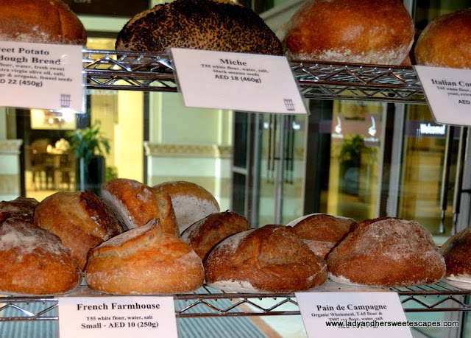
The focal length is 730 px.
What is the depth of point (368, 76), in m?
0.886
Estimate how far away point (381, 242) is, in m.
0.909
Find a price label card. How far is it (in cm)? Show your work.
Location: (237, 82)
Edge pixels: (176, 70), (300, 95)
Apparent size = √((300 − 176)² + (95 − 70)²) = 126 px
Actual size ≈ 13.1 cm
Distance from the camera = focal length × actual size ÷ apparent size = 730 × 13.1 ÷ 126 = 75.9 cm
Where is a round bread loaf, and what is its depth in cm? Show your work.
Location: (264, 263)
Edge pixels: (204, 263), (324, 263)
Apparent size = 324 − 204 = 120 px
Actual size ≈ 14.4 cm
Distance from the camera = focal length × actual size ÷ apparent size = 730 × 14.4 ÷ 120 = 87.6 cm
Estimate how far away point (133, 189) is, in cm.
91.2
